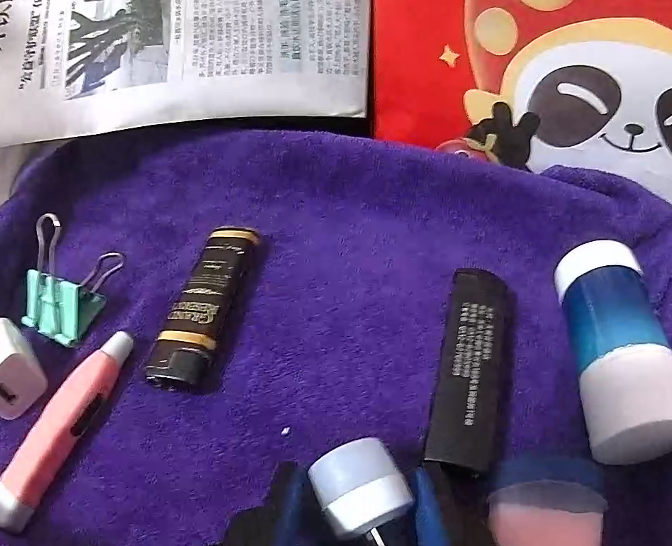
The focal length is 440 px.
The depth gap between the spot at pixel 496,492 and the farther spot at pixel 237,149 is 0.105 m.
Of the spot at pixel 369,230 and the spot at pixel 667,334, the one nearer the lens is the spot at pixel 667,334.
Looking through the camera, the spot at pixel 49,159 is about 0.220 m away.
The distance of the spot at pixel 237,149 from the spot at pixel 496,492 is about 0.184 m.
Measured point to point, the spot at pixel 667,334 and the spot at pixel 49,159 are 0.323 m apart.
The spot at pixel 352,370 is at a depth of 0.147 m.
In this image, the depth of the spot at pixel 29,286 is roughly 0.168 m.
